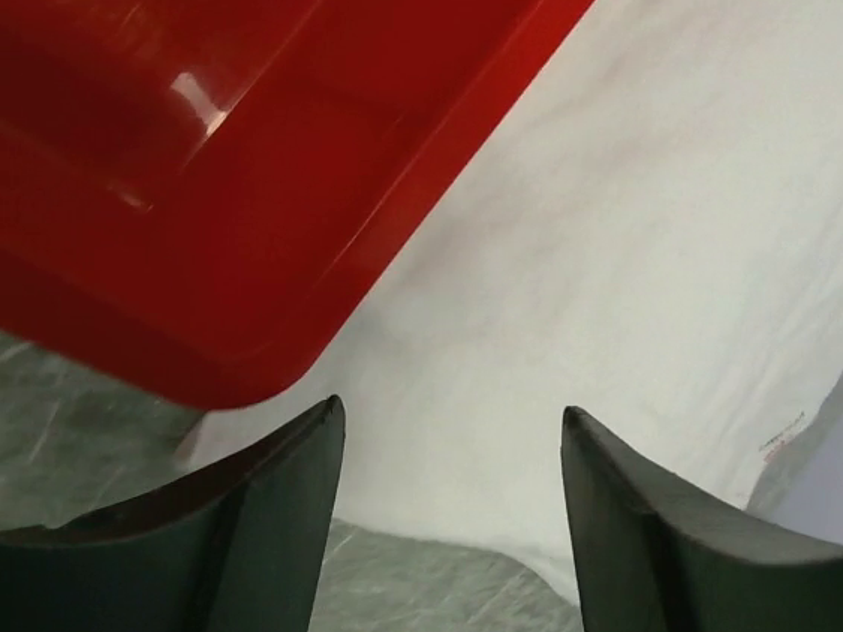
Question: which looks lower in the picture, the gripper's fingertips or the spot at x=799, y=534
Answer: the spot at x=799, y=534

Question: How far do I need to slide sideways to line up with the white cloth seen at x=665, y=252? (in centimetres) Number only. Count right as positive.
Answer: 11.6

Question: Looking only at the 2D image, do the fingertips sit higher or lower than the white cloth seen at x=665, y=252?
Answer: lower

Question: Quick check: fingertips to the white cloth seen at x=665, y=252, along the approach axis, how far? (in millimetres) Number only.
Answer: 183

